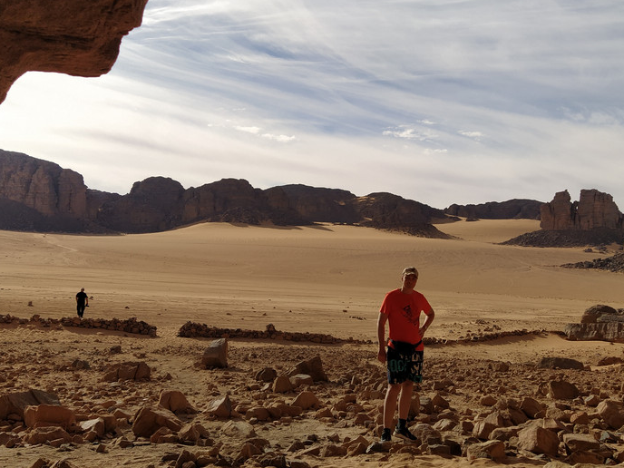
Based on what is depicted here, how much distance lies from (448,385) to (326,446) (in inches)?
136

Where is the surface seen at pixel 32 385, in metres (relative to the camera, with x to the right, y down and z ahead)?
(-3.62, 1.94, 8.26)

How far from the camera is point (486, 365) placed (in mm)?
10803

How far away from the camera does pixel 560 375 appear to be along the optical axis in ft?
31.1

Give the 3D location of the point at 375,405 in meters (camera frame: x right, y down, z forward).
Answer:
(0.73, 1.96, 7.16)

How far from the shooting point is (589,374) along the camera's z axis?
9742 mm

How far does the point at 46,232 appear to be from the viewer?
75170 millimetres

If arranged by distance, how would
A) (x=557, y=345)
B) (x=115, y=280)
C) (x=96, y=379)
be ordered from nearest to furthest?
1. (x=96, y=379)
2. (x=557, y=345)
3. (x=115, y=280)

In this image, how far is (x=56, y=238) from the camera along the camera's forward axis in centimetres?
6541

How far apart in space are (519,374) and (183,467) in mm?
6360

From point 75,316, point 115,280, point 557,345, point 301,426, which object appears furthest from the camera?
point 115,280

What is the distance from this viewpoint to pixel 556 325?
20588 millimetres

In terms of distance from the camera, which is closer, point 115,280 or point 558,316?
point 558,316

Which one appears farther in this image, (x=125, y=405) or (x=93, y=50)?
(x=125, y=405)

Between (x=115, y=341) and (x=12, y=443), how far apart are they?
832cm

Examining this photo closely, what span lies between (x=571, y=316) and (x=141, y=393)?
19983 millimetres

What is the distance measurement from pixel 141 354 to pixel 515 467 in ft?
26.1

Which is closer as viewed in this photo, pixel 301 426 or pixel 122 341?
pixel 301 426

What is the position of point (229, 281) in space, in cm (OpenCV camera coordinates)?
(-482, 277, 3681)

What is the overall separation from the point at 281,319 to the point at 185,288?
1184 centimetres

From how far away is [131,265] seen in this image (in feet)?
152

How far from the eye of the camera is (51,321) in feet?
52.2

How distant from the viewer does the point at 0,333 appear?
14.1 m
